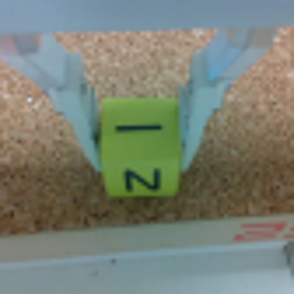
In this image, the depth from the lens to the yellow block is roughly 0.15 m.
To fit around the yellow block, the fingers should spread 0.03 m.
